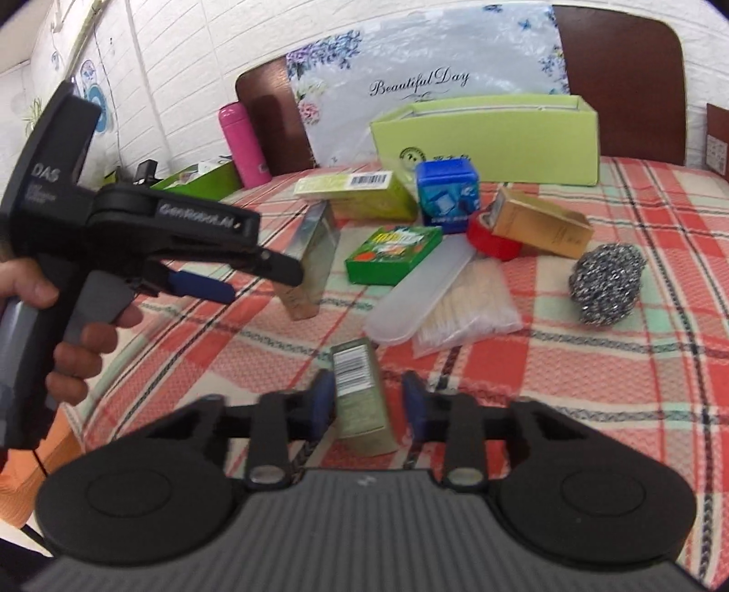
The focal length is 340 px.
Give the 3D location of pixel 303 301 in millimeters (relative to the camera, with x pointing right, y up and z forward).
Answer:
(-45, -4, 241)

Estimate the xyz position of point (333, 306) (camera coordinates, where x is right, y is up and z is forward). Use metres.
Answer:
(-0.024, -0.008, 0.250)

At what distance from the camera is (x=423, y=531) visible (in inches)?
1.69

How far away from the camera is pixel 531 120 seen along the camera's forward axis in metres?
0.298

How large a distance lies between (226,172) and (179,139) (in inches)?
13.06

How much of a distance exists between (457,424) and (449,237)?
0.210m

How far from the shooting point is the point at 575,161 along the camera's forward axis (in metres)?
0.303

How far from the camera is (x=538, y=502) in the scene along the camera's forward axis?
0.045 meters

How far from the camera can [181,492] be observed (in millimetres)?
46

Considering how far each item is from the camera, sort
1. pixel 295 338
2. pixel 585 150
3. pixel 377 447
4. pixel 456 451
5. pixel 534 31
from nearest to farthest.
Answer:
pixel 456 451
pixel 377 447
pixel 295 338
pixel 585 150
pixel 534 31

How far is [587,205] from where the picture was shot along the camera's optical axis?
28.6 cm

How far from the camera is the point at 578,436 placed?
6.5 cm

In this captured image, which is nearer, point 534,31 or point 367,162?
point 534,31

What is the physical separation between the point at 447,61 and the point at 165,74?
763 mm

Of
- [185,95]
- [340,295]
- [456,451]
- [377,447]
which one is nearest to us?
[456,451]

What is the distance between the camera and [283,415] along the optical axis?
8.1 cm

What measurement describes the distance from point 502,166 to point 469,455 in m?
0.368

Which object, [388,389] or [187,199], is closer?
[187,199]

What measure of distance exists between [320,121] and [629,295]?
58.9 cm

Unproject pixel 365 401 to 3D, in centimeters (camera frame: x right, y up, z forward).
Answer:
(0.0, -4.1, 12.8)

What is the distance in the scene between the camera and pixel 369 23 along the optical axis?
42.9 cm

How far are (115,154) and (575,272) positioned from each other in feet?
4.806

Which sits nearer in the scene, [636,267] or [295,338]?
[636,267]
